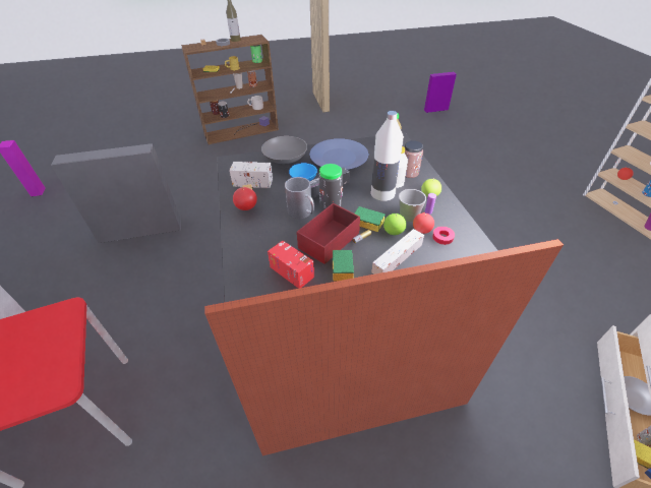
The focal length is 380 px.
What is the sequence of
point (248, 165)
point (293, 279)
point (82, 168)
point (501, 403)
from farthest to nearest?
point (82, 168) > point (501, 403) > point (248, 165) > point (293, 279)

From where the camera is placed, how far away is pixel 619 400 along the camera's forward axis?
1.469 metres

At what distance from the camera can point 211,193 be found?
2.663 meters

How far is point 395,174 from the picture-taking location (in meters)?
1.299

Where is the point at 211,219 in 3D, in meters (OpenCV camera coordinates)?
(-0.746, -0.163, 2.468)

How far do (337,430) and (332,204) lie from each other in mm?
877

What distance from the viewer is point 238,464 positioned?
144.5cm

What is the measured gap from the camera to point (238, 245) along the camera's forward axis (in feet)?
3.975

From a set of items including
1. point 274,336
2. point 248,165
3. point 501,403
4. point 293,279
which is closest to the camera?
point 274,336

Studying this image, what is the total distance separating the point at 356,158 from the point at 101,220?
5.218 feet

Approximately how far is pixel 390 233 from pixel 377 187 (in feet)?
0.674

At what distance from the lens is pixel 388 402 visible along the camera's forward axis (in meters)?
1.378

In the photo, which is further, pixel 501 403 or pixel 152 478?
pixel 501 403

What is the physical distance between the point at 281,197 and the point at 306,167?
7.23 inches

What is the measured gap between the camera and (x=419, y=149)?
1.379 meters

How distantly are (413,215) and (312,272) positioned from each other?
40.7 cm

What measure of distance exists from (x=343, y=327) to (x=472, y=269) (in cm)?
34.8

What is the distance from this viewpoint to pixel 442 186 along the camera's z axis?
4.668 ft

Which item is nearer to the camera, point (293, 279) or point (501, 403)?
point (293, 279)

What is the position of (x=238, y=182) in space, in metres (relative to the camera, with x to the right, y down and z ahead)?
(-0.327, -0.231, 1.422)

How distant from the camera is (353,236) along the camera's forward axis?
122.1cm

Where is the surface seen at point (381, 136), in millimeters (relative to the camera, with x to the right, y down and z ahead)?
(180, -343, 1208)

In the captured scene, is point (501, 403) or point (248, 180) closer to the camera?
point (248, 180)
